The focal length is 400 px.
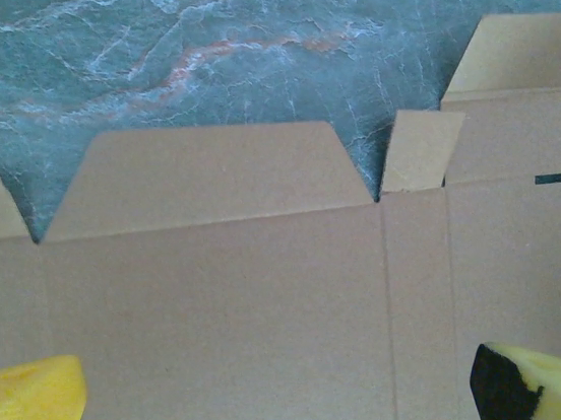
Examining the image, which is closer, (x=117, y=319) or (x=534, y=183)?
(x=117, y=319)

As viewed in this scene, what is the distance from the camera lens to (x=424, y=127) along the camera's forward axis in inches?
7.66

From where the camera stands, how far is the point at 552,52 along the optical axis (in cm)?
22.1

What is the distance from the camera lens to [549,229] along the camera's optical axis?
225 mm

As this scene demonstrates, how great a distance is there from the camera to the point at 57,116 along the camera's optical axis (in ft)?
0.464

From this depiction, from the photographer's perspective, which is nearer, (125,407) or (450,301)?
(125,407)

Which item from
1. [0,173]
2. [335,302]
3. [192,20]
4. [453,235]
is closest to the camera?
[0,173]

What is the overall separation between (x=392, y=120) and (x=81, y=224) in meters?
0.141

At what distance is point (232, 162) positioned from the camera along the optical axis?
164 millimetres

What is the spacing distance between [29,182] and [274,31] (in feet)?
0.367

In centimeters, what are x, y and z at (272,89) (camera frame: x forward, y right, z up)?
(16.8, -0.3, 5.0)

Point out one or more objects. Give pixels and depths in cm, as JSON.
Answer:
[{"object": "creased sheet", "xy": [215, 306], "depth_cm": 16.3}]

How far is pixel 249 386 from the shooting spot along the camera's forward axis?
6.65 inches

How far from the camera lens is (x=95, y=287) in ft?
0.483

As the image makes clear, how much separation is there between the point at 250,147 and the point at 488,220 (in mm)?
132

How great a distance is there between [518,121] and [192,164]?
174 millimetres

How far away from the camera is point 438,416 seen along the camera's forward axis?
20.3 centimetres

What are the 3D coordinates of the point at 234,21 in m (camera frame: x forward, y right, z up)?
(0.162, -0.019, 0.076)
